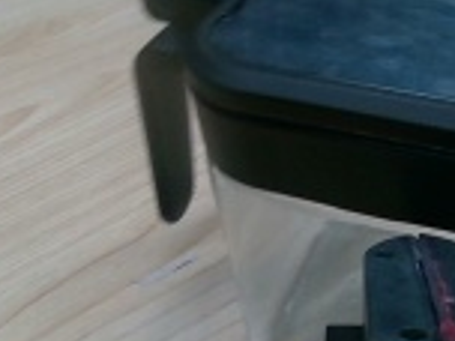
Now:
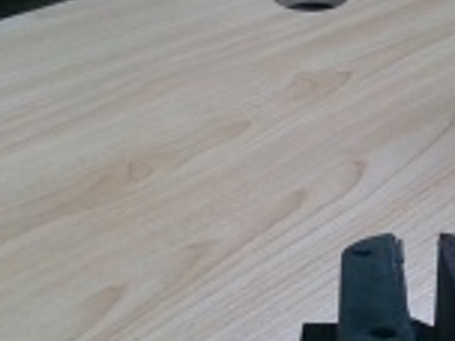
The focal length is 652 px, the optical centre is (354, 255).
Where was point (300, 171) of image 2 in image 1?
hidden
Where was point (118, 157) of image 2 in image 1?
[38, 18]
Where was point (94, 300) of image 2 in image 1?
[6, 116]
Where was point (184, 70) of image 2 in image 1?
out of view
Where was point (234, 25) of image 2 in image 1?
out of view
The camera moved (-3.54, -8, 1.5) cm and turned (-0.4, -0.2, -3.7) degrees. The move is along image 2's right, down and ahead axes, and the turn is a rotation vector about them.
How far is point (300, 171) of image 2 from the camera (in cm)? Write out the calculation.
In image 1: hidden, so can't triangulate
Estimated depth ≈ 28.8 cm
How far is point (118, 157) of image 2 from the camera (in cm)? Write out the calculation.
In image 1: (38, 18)
Lens distortion: small
With the camera's turn undone = (38, 18) rotated by (0.4, 0.2, 3.7) degrees = (56, -7)
Disparity in y = -7 − 157 = -164 px
Pixels from centre = -7 − 255 = -262 px
Depth = (focal length × move down − pixels from centre × move ahead) / disparity = (652 × (-8) − (-262) × 1.5) / (-164) = (-5216 − (-393)) / (-164) = -4823 / (-164) = 29.4 cm
